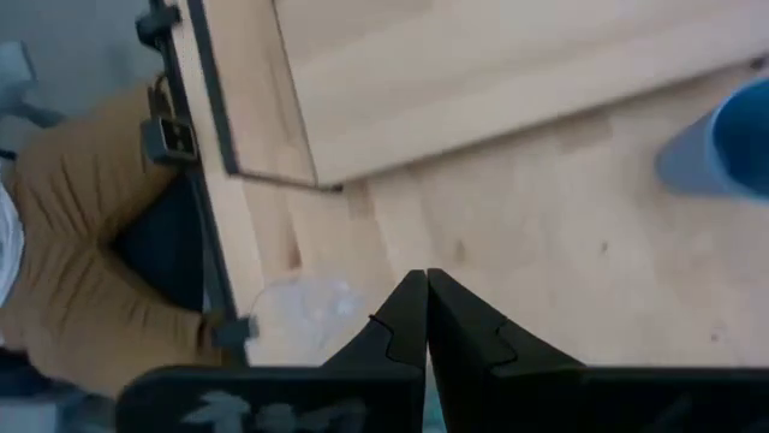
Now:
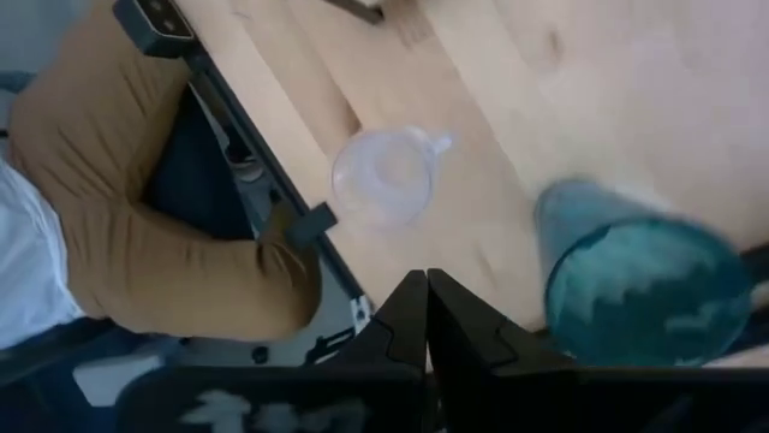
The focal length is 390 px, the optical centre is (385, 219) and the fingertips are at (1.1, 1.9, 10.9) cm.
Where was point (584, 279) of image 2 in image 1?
out of view
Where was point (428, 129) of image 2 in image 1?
[350, 285]
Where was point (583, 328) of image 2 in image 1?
out of view
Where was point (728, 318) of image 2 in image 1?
out of view
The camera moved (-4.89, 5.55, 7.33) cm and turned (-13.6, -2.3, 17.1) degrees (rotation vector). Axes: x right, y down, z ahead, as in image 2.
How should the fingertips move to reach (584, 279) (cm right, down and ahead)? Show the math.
In image 1: out of view, so can't triangulate
Depth ≈ 19.7 cm
Right of the camera = (x - centre x) * depth / focal length = (584 - 385) * 19.7 / 390 = 10.1 cm
Down from the camera = (y - centre y) * depth / focal length = (279 - 219) * 19.7 / 390 = 3.0 cm
From the fingertips = (right, down, depth) - fingertips = (10.1, 3.0, 19.7) - (1.1, 1.9, 10.9) = (9.0, 1.1, 8.8) cm
Between the fingers? no
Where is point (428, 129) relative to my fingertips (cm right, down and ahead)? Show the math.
In image 1: (350, 285)
Lens distortion: small
Corrected for the turn = (350, 285) rotated by (13.6, 2.3, -17.1) degrees = (373, 198)
Shift in y = 198 - 129 = 69 px
Pixels from centre = 198 - 219 = -21 px
Depth = (focal length * move down - pixels from centre * move ahead) / shift = (390 * 5.55 - (-21) * 7.33) / 69 = (2164.5 - (-153.93)) / 69 = 2318.43 / 69 = 33.6 cm
Right of the camera = (x - centre x) * depth / focal length = (428 - 385) * 33.6 / 390 = 3.7 cm
Down from the camera = (y - centre y) * depth / focal length = (129 - 219) * 33.6 / 390 = -7.8 cm
From the fingertips = (right, down, depth) - fingertips = (3.7, -7.8, 33.6) - (1.1, 1.9, 10.9) = (2.6, -9.7, 22.7) cm
Between the fingers? no
